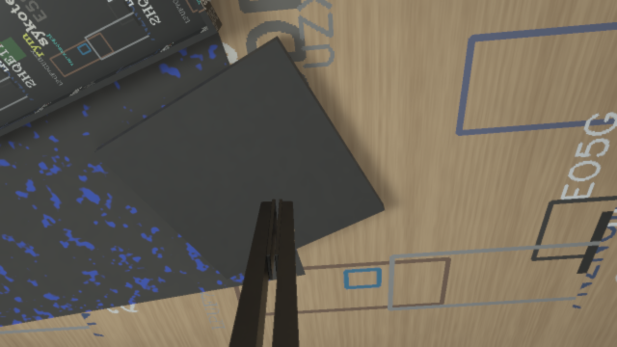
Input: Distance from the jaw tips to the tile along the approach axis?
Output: Around 0.064 metres to go.
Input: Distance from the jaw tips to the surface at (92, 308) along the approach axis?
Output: Around 0.068 metres to go.
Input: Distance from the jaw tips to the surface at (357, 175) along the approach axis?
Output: Around 0.063 metres to go.
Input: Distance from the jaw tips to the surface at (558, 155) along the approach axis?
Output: Around 0.069 metres to go.
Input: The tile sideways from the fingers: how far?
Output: Roughly 0.021 metres left for the tile.
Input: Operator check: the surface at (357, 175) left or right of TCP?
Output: right
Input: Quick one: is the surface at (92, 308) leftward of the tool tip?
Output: Yep
